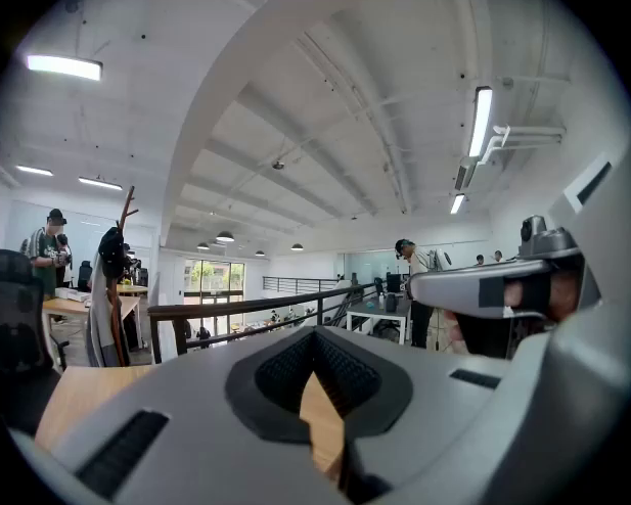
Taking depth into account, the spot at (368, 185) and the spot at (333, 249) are 2.98 m apart.
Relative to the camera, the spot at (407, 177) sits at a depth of 3.19 m.
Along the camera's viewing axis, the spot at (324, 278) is 6.27 m out.
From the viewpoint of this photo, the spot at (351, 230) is 6.00 m away.
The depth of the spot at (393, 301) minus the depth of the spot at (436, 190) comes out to -1.81 m.
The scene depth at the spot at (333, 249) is 6.19 m.
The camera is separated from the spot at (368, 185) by 3.85 m.
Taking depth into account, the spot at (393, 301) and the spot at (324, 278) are 4.65 m apart.
